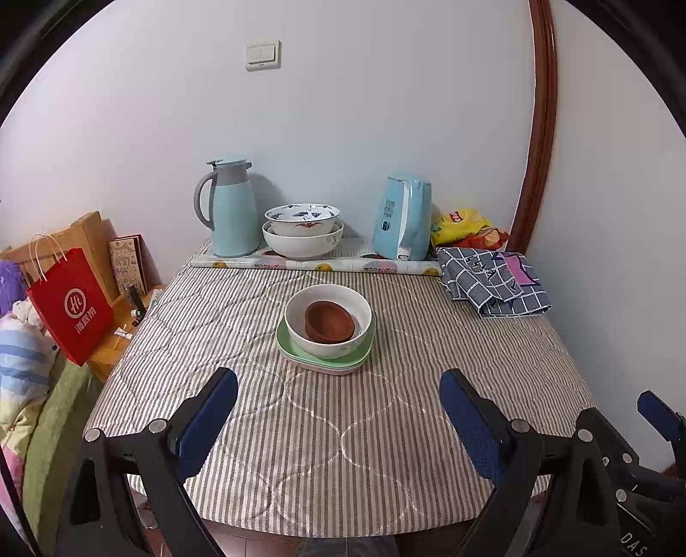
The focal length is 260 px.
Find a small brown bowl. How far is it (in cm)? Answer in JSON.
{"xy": [329, 324], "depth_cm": 37.6}
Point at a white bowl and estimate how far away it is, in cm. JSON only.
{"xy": [339, 294], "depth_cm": 41.0}
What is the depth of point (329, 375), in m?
0.370
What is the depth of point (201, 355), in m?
0.380
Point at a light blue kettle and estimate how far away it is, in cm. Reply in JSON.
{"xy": [403, 221], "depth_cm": 55.8}
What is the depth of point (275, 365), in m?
0.380
